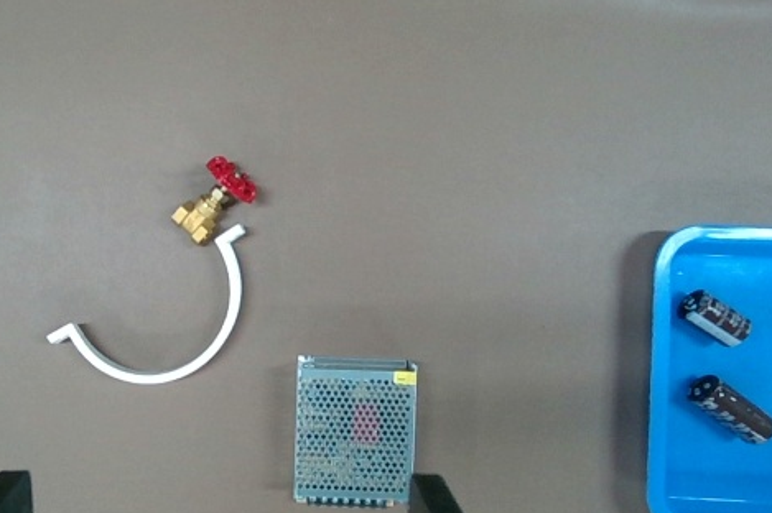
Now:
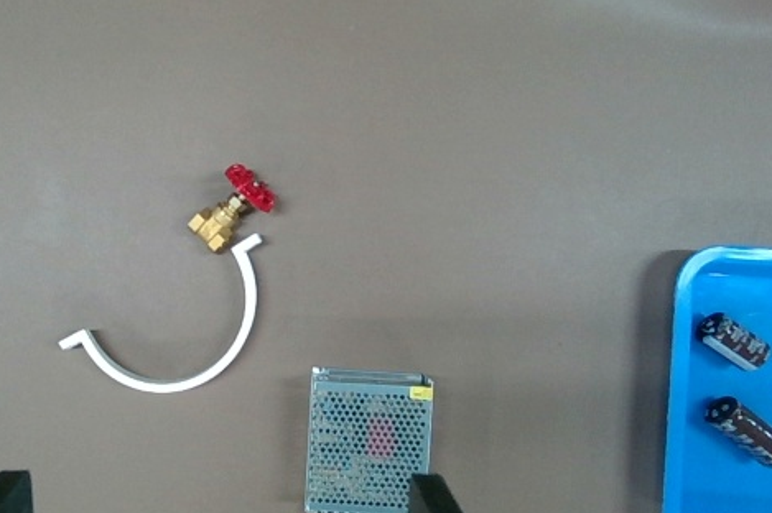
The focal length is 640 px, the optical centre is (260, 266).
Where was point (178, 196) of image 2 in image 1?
[162, 189]
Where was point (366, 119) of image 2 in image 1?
[345, 109]
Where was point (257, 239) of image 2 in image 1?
[240, 230]
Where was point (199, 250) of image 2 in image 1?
[184, 243]
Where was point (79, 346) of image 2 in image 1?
[67, 340]
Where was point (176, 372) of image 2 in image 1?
[164, 363]
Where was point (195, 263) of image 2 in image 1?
[179, 256]
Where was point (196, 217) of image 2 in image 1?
[180, 210]
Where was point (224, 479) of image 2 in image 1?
[214, 468]
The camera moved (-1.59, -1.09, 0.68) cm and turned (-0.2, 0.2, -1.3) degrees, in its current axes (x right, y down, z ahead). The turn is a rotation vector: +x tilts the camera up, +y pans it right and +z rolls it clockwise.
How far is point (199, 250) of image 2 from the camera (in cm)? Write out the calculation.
In image 1: (184, 243)
Lens distortion: small
With the camera's turn undone = (184, 243) rotated by (0.2, -0.2, 1.3) degrees = (182, 239)
Disparity in x = 182 − 199 = -17 px
Pixels from centre = 182 − 260 = -78 px
Depth = (focal length × move right − pixels from centre × move ahead) / disparity = (640 × (-1.59) − (-78) × 0.68) / (-17) = (-1017.6 − (-53.04)) / (-17) = -964.56 / (-17) = 56.7 cm
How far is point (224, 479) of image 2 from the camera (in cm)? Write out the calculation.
In image 1: (214, 468)
Lens distortion: small
With the camera's turn undone = (214, 468) rotated by (0.2, -0.2, 1.3) degrees = (207, 464)
Disparity in x = 207 − 224 = -17 px
Pixels from centre = 207 − 260 = -53 px
Depth = (focal length × move right − pixels from centre × move ahead) / disparity = (640 × (-1.59) − (-53) × 0.68) / (-17) = (-1017.6 − (-36.04)) / (-17) = -981.56 / (-17) = 57.7 cm
